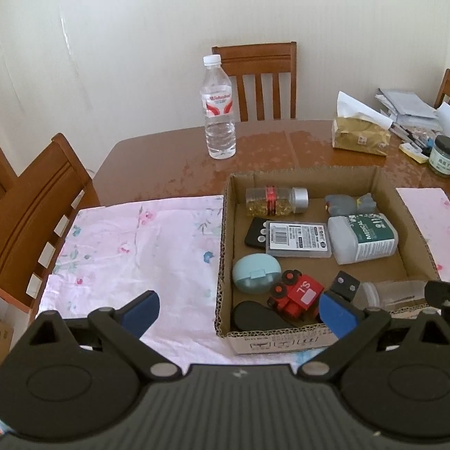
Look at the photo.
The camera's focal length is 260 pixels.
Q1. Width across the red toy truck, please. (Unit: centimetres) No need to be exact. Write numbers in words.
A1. five centimetres

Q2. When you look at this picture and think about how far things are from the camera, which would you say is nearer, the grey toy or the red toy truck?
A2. the red toy truck

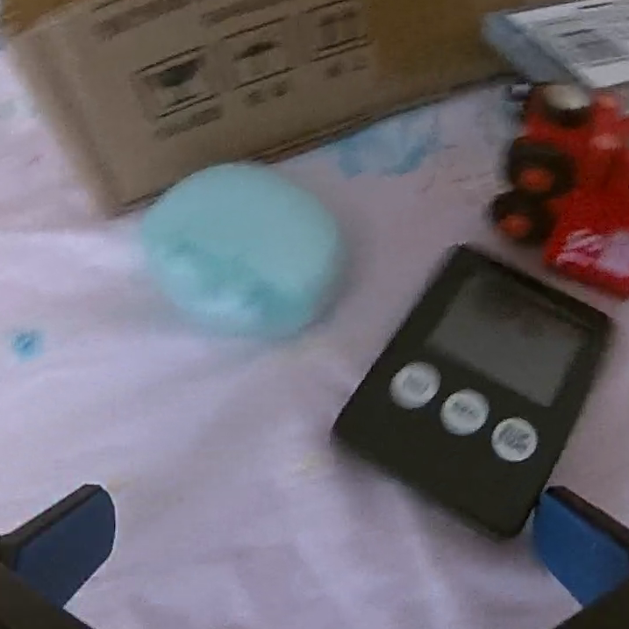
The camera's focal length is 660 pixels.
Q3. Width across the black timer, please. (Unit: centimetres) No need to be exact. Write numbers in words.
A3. five centimetres

